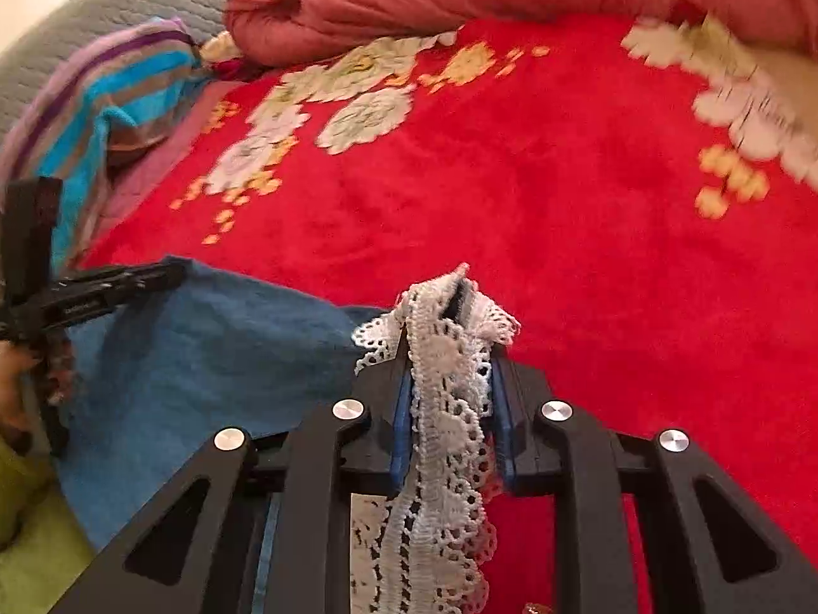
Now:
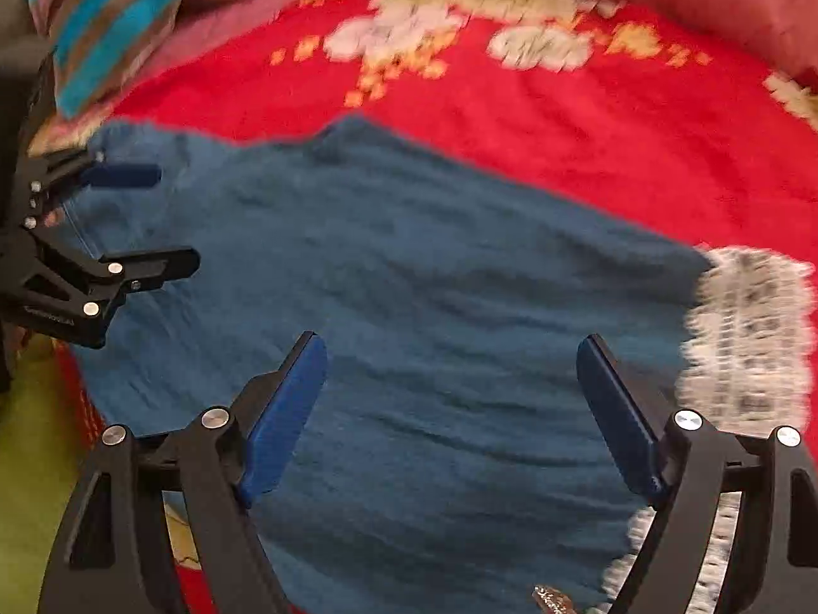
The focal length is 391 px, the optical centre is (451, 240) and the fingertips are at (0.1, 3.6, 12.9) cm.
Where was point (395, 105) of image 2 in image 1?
[234, 234]
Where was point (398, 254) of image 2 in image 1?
[193, 390]
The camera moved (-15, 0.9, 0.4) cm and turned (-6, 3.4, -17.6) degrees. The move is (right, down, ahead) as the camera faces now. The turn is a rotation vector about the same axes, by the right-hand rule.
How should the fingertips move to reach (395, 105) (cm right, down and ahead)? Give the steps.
Same point in image 1: (234, 234)
Lens distortion: too large to triangulate
Depth by eye ≈ 29.1 cm
Right of the camera ≈ -4.4 cm
Down from the camera ≈ -10.5 cm
Offset = (right, down, depth) - fingertips = (-4.4, -10.5, 29.1) - (0.1, 3.6, 12.9) = (-4.5, -14.1, 16.2) cm
Between the fingers? no
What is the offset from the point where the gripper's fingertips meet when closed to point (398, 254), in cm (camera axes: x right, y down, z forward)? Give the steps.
Same point in image 1: (193, 390)
Lens distortion: too large to triangulate
Depth by eye ≈ 18.3 cm
Right of the camera = (x - centre x) * depth / focal length = (398 - 451) * 18.3 / 391 = -2.5 cm
Down from the camera = (y - centre y) * depth / focal length = (254 - 240) * 18.3 / 391 = 0.7 cm
Offset = (right, down, depth) - fingertips = (-2.5, 0.7, 18.3) - (0.1, 3.6, 12.9) = (-2.6, -2.9, 5.4) cm
Between the fingers? no
